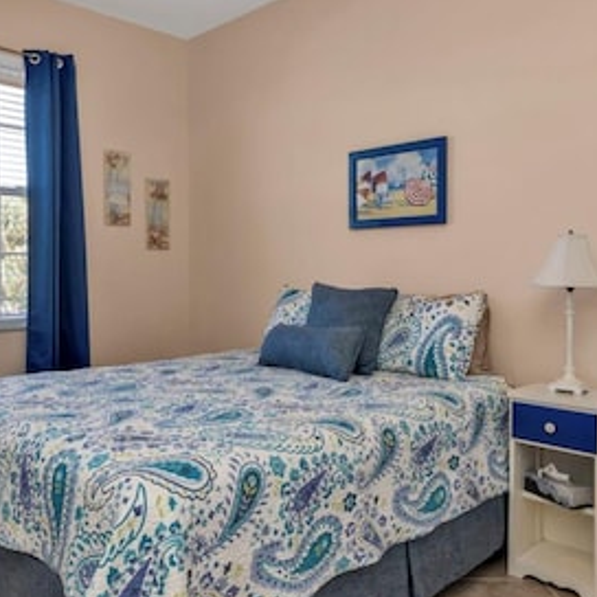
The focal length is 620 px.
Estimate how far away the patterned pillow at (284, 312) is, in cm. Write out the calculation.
Endpoints: (309, 289), (265, 336)
Real size ≈ 34.6 cm
Size in pixels = √((309 − 265)² + (336 − 289)²) = 64 px
Depth = focal length × real size / size in pixels = 620 × 34.6 / 64 = 335.2 cm
